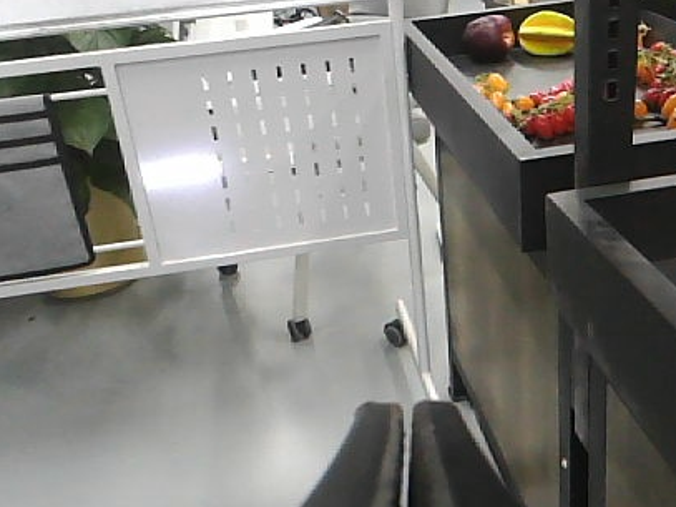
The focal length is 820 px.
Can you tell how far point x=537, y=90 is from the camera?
1.20 m, roughly.

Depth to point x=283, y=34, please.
It's about 1.30 m away.

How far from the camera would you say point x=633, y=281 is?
Somewhere near 0.55 m.

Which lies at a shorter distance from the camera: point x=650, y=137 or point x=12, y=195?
That's point x=650, y=137.

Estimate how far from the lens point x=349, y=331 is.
I'd say 1.97 m.

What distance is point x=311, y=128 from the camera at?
1.38 m.

